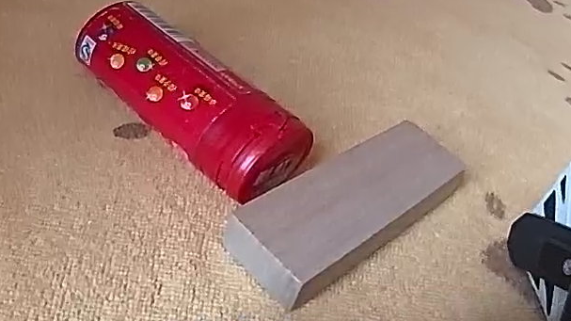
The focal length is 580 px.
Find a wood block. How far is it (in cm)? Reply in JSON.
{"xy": [335, 213], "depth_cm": 17.0}
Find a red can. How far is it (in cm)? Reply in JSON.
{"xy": [230, 128], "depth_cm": 16.7}
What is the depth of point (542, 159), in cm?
25.0
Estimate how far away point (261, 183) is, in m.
0.17
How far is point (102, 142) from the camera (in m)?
0.19
